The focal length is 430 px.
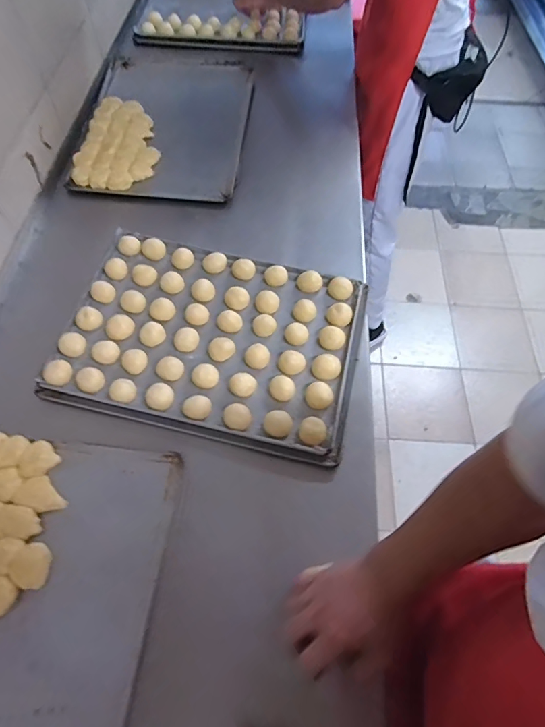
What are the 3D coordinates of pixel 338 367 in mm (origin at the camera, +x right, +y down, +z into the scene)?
(100, 6, 657)

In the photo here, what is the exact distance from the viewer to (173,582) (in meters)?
0.536

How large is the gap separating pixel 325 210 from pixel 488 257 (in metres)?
1.444

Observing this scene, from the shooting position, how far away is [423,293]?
1.839 metres

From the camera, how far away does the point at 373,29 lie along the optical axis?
1.030 meters

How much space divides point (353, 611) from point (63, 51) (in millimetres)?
1131

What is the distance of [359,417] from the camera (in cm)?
63.5

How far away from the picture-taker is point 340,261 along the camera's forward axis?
79.8 centimetres

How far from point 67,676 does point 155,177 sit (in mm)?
827

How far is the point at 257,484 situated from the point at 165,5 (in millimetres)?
1417

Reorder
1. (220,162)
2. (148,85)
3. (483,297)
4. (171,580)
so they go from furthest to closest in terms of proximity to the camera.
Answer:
(483,297)
(148,85)
(220,162)
(171,580)

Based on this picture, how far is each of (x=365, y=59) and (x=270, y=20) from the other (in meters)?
0.320

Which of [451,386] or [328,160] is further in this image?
[451,386]

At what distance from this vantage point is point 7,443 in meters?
0.585

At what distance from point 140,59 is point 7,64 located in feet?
1.548

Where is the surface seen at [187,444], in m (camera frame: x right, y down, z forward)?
(-0.117, 0.113, 0.602)

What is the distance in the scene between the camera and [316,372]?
0.656 m

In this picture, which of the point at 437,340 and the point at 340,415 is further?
the point at 437,340

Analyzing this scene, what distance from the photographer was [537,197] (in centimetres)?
225.1

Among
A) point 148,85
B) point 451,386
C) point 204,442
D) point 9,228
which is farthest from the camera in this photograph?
point 451,386

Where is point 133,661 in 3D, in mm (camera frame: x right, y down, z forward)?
(-156, 334, 487)

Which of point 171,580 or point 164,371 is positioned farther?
point 164,371

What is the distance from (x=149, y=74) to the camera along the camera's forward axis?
1.062m
